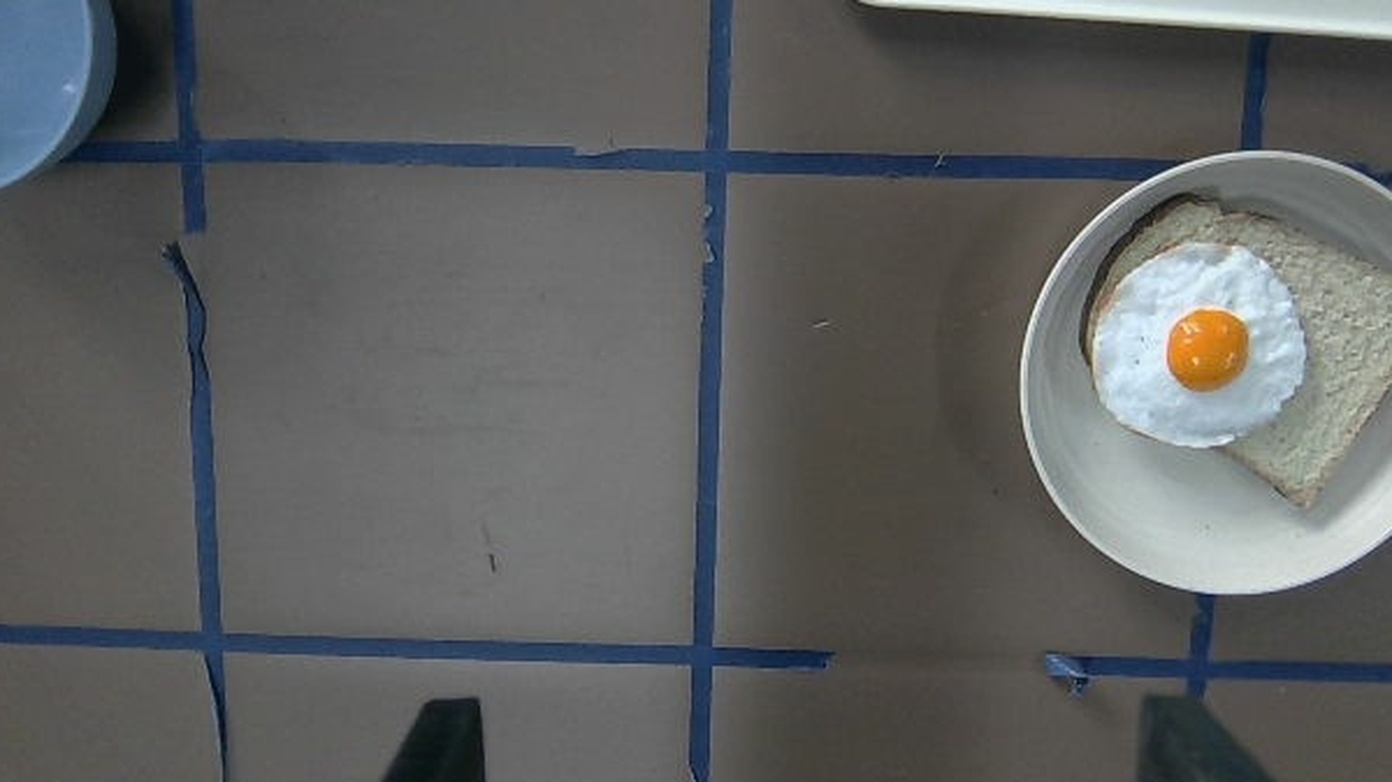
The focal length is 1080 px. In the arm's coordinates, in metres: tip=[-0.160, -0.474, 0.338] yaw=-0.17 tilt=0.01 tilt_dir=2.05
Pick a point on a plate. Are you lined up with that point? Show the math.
Plate: pixel (1184, 518)
Spot straight below the gripper: (756, 384)
Gap right in the picture ~ 0.200 m
Gap up in the picture ~ -0.067 m
Picture right, in the arm's axes = (cos(yaw), sin(yaw)) = (cos(-0.17), sin(-0.17)) = (0.986, -0.169)
Picture up, in the arm's axes = (-sin(yaw), cos(yaw)) = (0.169, 0.986)
Move = gap right * picture right + gap up * picture up = 0.200 * (0.986, -0.169) + (-0.067) * (0.169, 0.986) = (0.186, -0.100) m
Target = tip + move = (-0.160, -0.474) + (0.186, -0.100) = (0.026, -0.574) m
Distance to move = sqrt(0.186**2 + (-0.100)**2) = 0.211 m
Lined up (within 0.02 m)? 0.211 >= 0.02, so no
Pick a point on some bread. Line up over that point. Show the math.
Bread: pixel (1365, 321)
Spot straight below the gripper: (756, 384)
Gap right in the picture ~ 0.269 m
Gap up in the picture ~ 0.026 m
Picture right, in the arm's axes = (cos(yaw), sin(yaw)) = (cos(-0.17), sin(-0.17)) = (0.986, -0.169)
Picture up, in the arm's axes = (-sin(yaw), cos(yaw)) = (0.169, 0.986)
Move = gap right * picture right + gap up * picture up = 0.269 * (0.986, -0.169) + 0.026 * (0.169, 0.986) = (0.270, -0.020) m
Target = tip + move = (-0.160, -0.474) + (0.270, -0.020) = (0.110, -0.494) m
Distance to move = sqrt(0.270**2 + (-0.020)**2) = 0.271 m
Lined up before moving (within 0.02 m)? 0.271 >= 0.02, so no
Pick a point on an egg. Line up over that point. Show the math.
Egg: pixel (1200, 339)
Spot straight below the gripper: (756, 384)
Gap right in the picture ~ 0.192 m
Gap up in the picture ~ 0.021 m
Picture right, in the arm's axes = (cos(yaw), sin(yaw)) = (cos(-0.17), sin(-0.17)) = (0.986, -0.169)
Picture up, in the arm's axes = (-sin(yaw), cos(yaw)) = (0.169, 0.986)
Move = gap right * picture right + gap up * picture up = 0.192 * (0.986, -0.169) + 0.021 * (0.169, 0.986) = (0.193, -0.012) m
Target = tip + move = (-0.160, -0.474) + (0.193, -0.012) = (0.033, -0.486) m
Distance to move = sqrt(0.193**2 + (-0.012)**2) = 0.193 m
Lined up before moving (within 0.02 m)? 0.193 >= 0.02, so no
